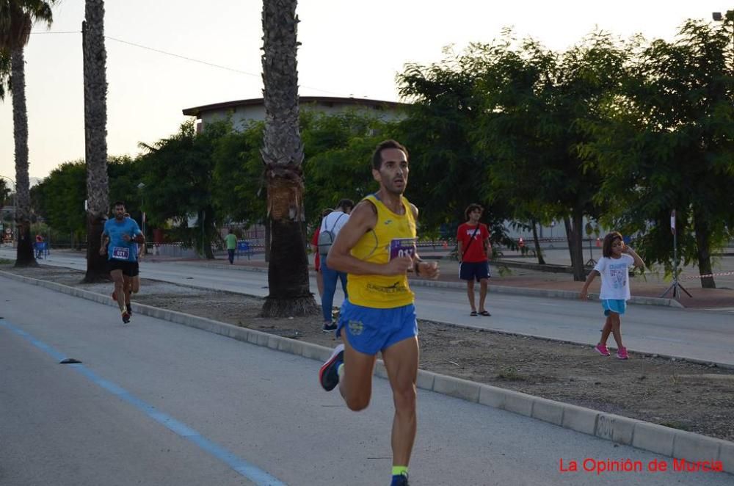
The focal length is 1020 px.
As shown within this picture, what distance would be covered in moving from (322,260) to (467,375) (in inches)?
199

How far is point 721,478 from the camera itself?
591 centimetres

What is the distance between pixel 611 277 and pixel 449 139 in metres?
20.9

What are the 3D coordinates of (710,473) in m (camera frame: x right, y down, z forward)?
(2.04, 1.37, 6.03)

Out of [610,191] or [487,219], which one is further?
[487,219]

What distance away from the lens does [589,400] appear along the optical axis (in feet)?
26.1

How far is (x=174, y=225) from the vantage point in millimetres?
63312

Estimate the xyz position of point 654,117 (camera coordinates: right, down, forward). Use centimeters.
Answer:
(636, -279, 2247)

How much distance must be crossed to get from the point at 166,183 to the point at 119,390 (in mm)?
49471

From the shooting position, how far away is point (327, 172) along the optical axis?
37.7 metres

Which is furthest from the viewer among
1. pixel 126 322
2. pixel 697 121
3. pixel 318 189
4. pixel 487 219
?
pixel 318 189

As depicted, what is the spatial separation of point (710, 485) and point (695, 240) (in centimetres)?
1823

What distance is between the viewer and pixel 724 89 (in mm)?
22047

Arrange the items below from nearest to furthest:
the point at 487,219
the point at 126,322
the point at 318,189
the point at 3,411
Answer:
the point at 3,411
the point at 126,322
the point at 487,219
the point at 318,189

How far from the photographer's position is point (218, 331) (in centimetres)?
1497

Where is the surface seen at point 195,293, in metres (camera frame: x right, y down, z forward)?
(-3.90, 1.15, 23.12)

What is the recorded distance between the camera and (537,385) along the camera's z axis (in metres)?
8.80

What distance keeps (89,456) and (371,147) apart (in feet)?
98.9

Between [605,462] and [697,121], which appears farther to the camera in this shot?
[697,121]

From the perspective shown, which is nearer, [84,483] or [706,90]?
[84,483]

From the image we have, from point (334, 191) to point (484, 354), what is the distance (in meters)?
28.1

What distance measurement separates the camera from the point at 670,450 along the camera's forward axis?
21.3ft

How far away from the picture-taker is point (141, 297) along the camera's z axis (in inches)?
860
